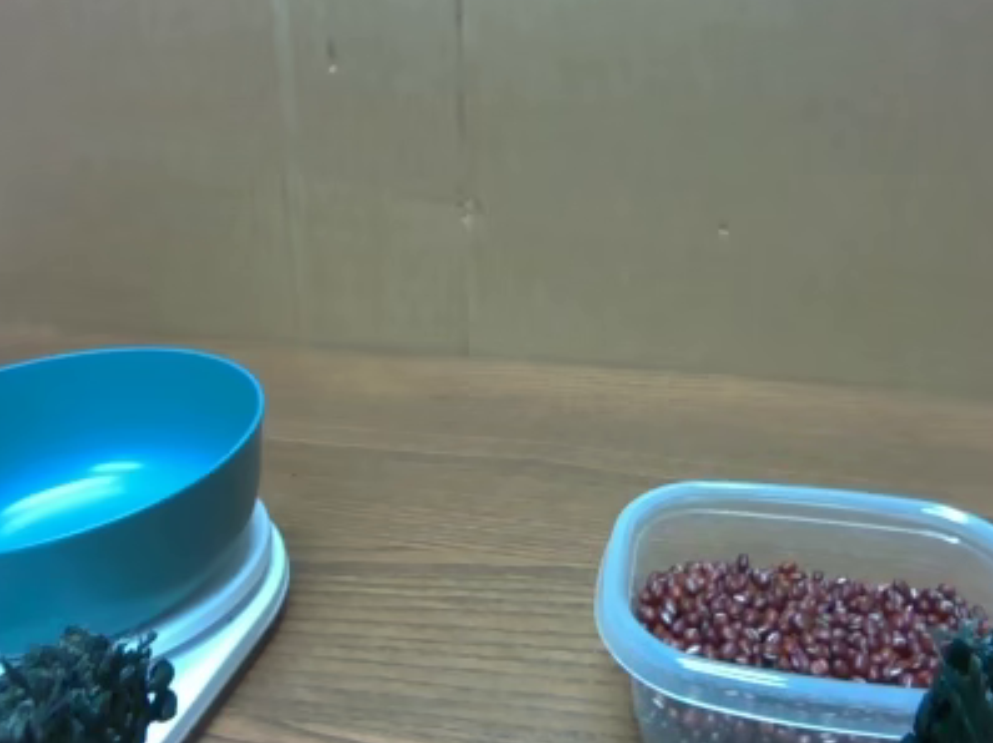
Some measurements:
| lens-to-teal bowl at (x=26, y=507) distance (cm) | 37.9 |
| sideways offset of the teal bowl at (x=26, y=507) from fingertips (cm) | 24.5 to the left |
